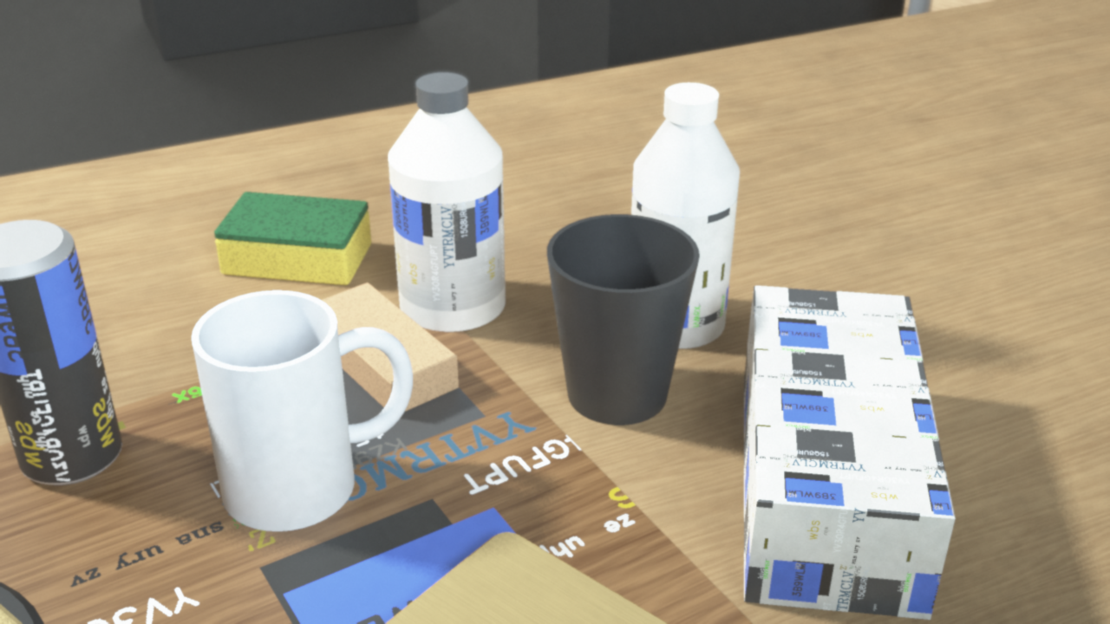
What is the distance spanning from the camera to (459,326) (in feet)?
2.542

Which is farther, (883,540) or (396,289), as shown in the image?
(396,289)

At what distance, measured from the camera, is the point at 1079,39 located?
46.95 inches

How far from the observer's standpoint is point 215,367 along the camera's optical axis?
1.895 ft

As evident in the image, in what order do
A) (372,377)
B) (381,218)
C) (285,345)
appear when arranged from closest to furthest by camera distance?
(285,345)
(372,377)
(381,218)

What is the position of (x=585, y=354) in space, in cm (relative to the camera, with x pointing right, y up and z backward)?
(1.7, -2.3, -67.6)

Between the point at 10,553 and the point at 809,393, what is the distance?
40.1 centimetres

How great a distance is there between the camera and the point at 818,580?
22.76 inches

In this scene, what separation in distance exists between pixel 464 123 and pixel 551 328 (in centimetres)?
14.2

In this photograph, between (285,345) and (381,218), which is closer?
(285,345)

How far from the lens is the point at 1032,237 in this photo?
87.9 centimetres

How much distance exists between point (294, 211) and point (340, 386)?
0.833ft

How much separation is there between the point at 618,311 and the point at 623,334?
16 millimetres

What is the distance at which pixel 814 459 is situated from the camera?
0.579 m

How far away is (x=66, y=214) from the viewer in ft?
2.958

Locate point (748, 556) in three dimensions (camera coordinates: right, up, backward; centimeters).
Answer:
(9.0, -11.4, -58.2)

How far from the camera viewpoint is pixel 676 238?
69.4 centimetres

